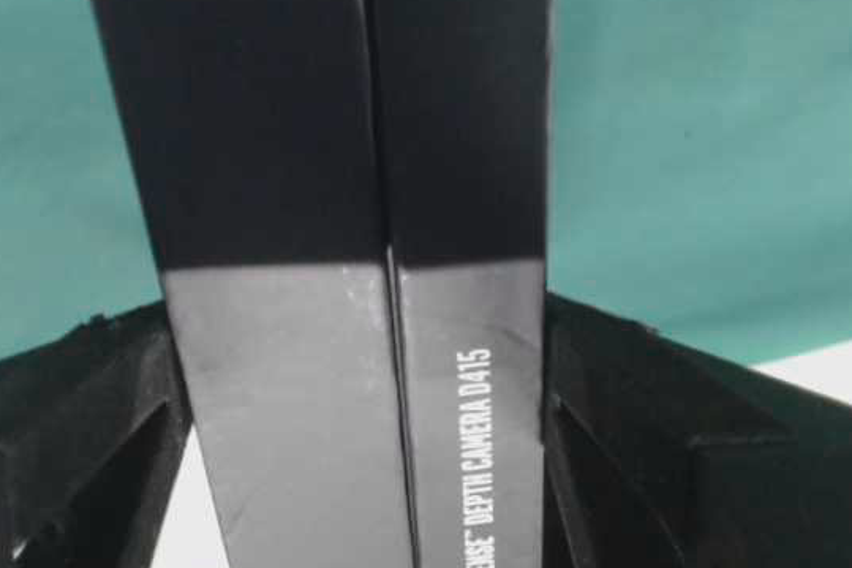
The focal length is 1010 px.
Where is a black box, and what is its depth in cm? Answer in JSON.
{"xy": [229, 7], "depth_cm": 11.6}
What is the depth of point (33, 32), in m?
0.348
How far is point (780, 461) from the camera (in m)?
0.090
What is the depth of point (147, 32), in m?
0.117
